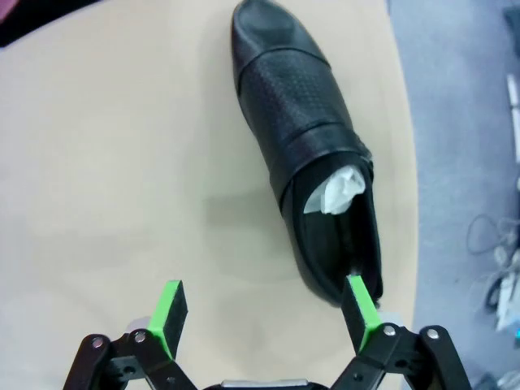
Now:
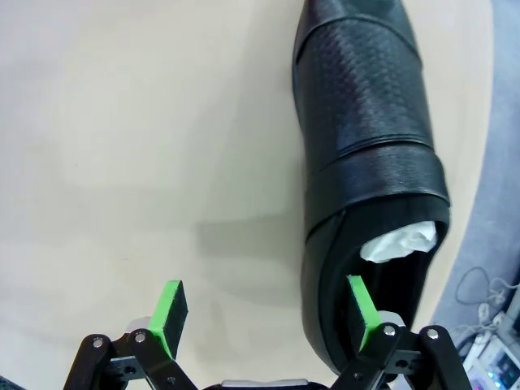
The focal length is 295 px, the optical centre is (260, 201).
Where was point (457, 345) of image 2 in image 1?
[484, 296]
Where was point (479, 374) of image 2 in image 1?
[517, 315]
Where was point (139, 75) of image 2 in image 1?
[133, 139]
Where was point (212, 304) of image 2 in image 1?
[234, 294]
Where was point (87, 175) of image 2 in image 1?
[113, 222]
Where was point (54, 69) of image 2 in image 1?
[65, 150]
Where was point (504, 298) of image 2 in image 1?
[515, 235]
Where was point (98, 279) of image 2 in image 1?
[141, 303]
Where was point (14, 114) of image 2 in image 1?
[39, 192]
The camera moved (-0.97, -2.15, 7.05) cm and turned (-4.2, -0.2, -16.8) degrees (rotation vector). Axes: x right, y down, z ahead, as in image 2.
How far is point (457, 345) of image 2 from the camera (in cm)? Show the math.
In image 1: (484, 296)
Lens distortion: too large to triangulate
Depth by eye ≈ 143.0 cm
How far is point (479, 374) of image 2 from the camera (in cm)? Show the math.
In image 1: (517, 315)
Lens distortion: too large to triangulate
Depth by eye ≈ 143.9 cm
